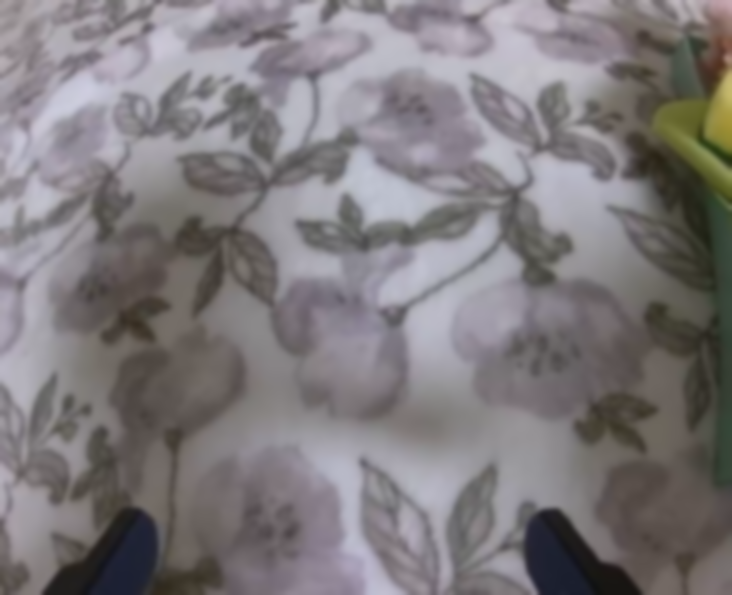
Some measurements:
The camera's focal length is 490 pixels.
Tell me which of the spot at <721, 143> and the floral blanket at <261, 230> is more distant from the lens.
the floral blanket at <261, 230>
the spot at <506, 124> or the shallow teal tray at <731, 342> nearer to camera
the shallow teal tray at <731, 342>
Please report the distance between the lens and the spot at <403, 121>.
about 23.0 cm
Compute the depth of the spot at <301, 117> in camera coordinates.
about 24.1 cm
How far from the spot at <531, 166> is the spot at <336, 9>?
about 16.9 cm
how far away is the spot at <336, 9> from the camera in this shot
about 27.8 cm
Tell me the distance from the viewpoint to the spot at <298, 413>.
about 18.1 cm
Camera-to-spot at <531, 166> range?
about 21.2 cm
